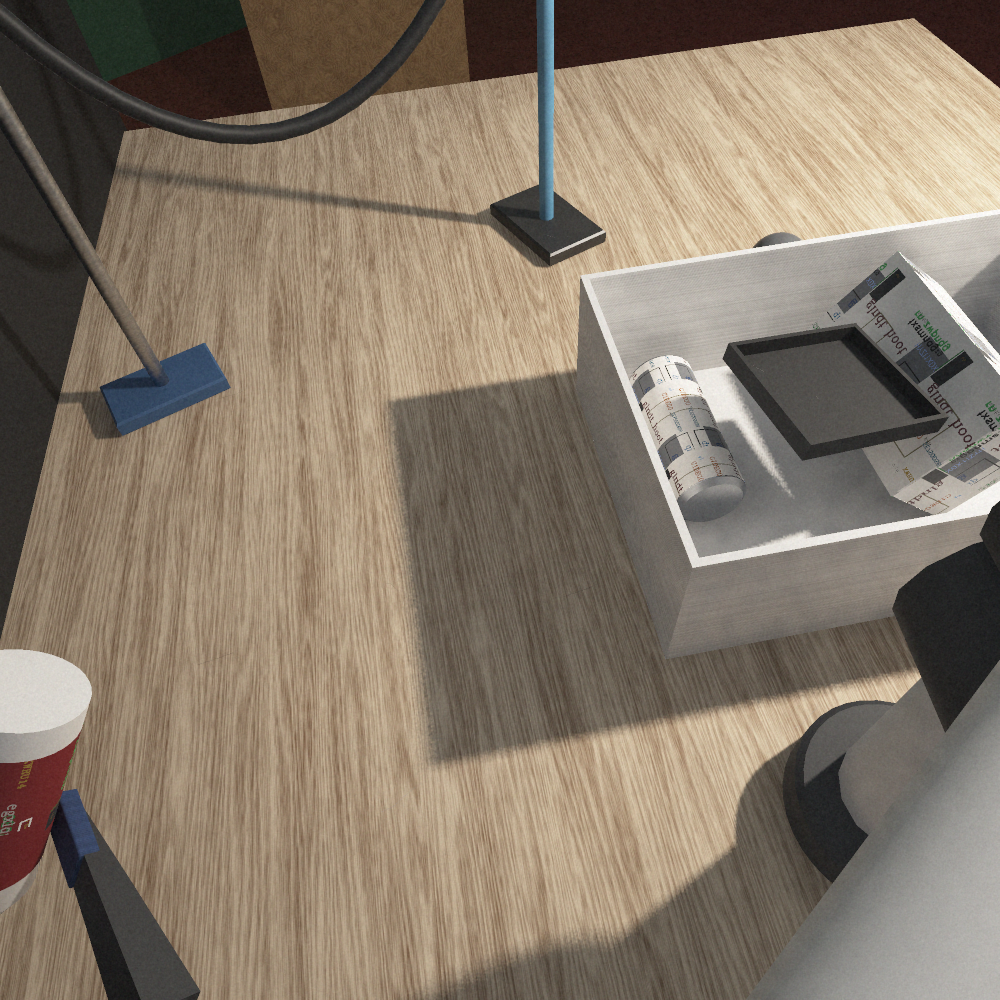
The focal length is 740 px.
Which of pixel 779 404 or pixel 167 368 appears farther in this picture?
pixel 167 368

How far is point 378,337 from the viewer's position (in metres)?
0.71

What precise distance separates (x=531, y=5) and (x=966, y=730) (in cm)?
315.8

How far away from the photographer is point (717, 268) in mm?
569

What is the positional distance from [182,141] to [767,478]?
842mm

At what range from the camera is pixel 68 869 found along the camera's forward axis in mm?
335

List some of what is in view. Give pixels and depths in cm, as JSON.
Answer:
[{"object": "box", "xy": [942, 373], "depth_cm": 50.6}]

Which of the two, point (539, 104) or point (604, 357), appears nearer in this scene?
point (604, 357)

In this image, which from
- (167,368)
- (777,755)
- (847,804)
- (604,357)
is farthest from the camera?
(167,368)

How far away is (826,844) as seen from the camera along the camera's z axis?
400 millimetres

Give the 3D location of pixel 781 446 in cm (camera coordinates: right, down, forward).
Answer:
(22.7, -4.3, 60.0)

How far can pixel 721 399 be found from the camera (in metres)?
0.63

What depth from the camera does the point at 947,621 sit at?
0.29 m

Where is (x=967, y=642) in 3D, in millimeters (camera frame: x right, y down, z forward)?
(174, 53, 277)

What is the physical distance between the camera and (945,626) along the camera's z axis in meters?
0.29

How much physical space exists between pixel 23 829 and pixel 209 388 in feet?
1.40

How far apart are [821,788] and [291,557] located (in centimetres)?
38.9

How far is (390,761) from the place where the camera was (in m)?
0.47
